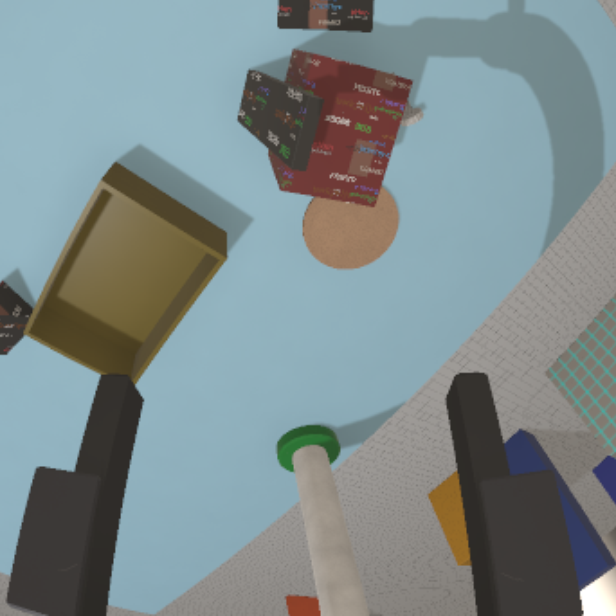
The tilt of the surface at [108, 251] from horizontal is 0 deg.
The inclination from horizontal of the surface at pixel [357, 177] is 0 deg.
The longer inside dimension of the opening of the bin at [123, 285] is 178 mm.
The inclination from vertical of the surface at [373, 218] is 90 deg.
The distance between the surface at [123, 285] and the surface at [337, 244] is 227 mm.
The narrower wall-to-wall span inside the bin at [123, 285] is 120 mm.
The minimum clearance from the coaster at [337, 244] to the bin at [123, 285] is 76 mm.
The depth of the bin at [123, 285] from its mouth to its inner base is 52 mm.
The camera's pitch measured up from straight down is 35 deg.
